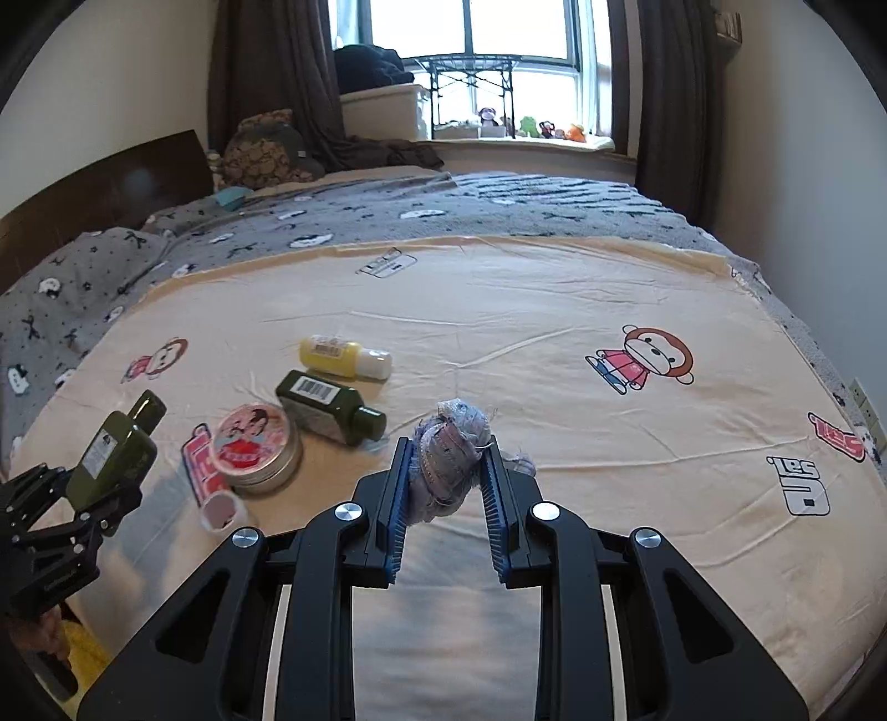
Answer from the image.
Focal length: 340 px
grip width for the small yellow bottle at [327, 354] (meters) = 0.03
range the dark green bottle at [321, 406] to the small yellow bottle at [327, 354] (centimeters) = 8
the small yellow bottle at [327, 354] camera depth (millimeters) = 276
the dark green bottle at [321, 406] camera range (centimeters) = 21
